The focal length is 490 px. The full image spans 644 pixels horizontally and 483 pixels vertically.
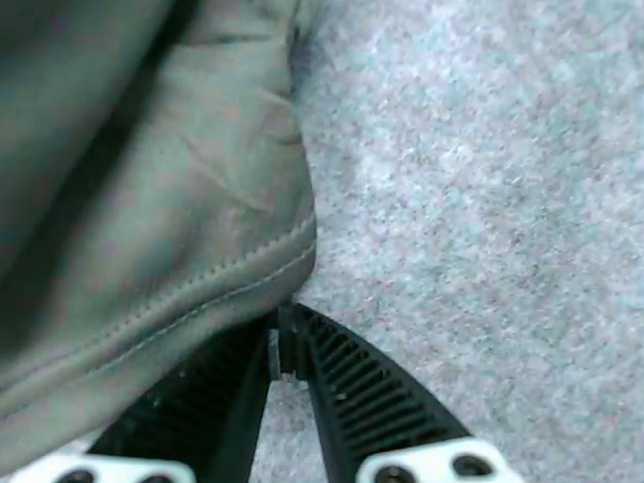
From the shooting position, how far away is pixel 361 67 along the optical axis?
105mm

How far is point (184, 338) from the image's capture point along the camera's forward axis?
10.3 centimetres

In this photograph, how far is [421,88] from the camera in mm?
108

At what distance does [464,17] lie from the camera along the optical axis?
10.6 cm

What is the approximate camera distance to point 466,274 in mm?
122

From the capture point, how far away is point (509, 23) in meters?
0.11

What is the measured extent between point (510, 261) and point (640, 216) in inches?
1.40

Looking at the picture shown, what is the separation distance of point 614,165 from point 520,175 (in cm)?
2.4

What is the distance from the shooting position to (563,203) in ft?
0.40

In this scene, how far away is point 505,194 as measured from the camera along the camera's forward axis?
0.387 ft

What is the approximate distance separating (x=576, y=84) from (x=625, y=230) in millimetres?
40

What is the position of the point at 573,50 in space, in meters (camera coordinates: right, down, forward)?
(0.057, -0.043, 0.111)

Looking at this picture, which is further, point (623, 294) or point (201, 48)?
point (623, 294)

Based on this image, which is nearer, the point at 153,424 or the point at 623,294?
the point at 153,424

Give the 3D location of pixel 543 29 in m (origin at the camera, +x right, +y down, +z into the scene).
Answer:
(0.049, -0.047, 0.109)

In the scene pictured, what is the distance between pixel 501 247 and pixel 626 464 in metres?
0.08

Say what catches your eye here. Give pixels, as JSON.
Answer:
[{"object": "green shirt", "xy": [143, 197]}]
